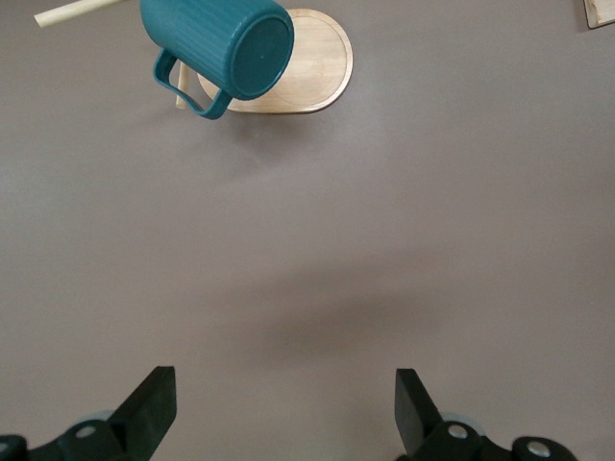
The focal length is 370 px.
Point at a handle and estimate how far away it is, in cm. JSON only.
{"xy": [165, 61], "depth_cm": 32.9}
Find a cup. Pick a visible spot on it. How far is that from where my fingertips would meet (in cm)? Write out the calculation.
Where the fingertips would meet: at (287, 375), depth ≈ 16.4 cm
Cup: at (235, 42), depth ≈ 27.4 cm
Ahead = object depth - fingertip depth = 27.4 - 16.4 = 11.0 cm
Right of the fingertips ≈ -4.5 cm
Down from the fingertips ≈ -20.5 cm
Distance = sqrt(ahead^2 + right^2 + down^2) = sqrt(11.0^2 + (-4.5)^2 + (-20.5)^2) = 23.7 cm
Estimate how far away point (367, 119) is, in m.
0.533
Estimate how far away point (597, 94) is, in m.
0.521
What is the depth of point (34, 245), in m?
0.569
